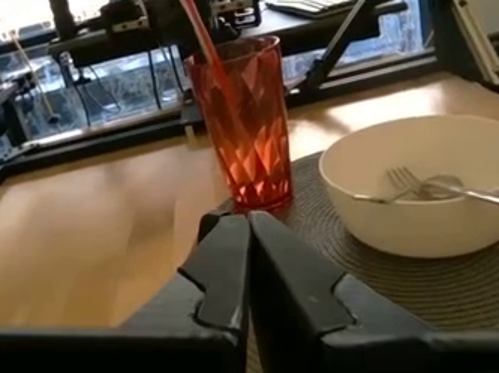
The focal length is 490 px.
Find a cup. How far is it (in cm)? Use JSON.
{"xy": [248, 128], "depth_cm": 45.1}
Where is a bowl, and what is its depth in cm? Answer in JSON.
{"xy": [477, 149], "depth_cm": 41.6}
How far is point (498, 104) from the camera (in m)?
0.594
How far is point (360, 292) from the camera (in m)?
0.067
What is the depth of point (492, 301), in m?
0.305
